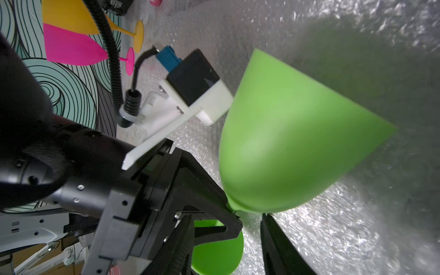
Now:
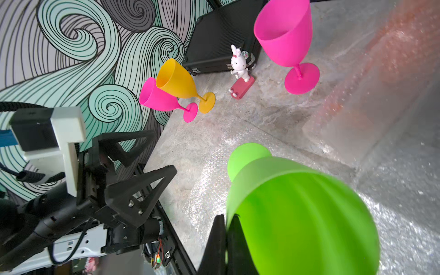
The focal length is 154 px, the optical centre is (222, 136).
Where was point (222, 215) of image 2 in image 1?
moved
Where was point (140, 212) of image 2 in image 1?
moved
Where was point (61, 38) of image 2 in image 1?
out of view
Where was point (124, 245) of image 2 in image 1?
[89, 220]
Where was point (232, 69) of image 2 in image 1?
out of view
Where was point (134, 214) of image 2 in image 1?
moved
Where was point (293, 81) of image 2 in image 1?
out of view
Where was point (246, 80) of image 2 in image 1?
out of view
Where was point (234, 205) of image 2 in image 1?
moved
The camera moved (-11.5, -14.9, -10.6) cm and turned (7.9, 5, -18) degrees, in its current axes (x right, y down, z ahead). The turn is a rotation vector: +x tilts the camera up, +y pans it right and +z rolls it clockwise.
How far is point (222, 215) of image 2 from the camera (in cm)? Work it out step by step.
Same point in image 1: it moved, so can't triangulate
Depth ≈ 9.2 cm
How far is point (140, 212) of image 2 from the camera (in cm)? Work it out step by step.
Same point in image 1: it moved, so can't triangulate
Depth ≈ 20.1 cm
